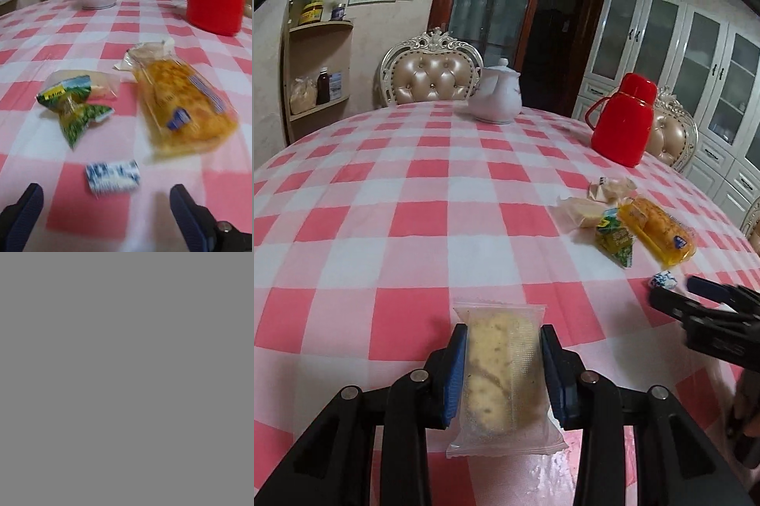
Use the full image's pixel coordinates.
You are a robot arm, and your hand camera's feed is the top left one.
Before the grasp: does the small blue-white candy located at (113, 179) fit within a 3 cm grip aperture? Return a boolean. True
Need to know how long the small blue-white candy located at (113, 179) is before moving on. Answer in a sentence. It comes to about 3.4 cm.
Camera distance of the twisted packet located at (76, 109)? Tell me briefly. About 16.4 cm from the camera.
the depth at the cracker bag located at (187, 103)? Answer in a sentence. I'd estimate 13.5 cm.
